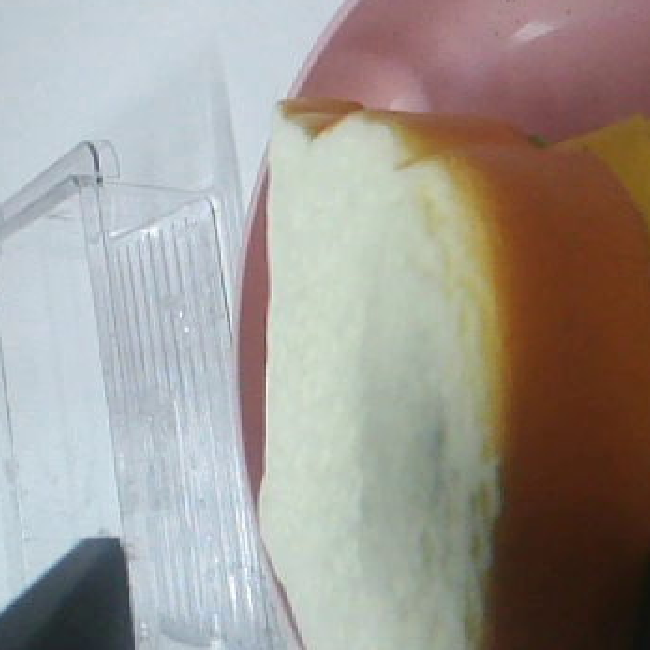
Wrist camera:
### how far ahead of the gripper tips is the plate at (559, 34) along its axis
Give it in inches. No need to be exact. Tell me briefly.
Estimated 4 inches.

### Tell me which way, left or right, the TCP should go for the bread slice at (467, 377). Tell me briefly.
From what I can see, right.

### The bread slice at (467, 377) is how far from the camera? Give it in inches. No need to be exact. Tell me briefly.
Its depth is about 4 inches.

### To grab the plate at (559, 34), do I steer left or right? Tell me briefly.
The answer is right.

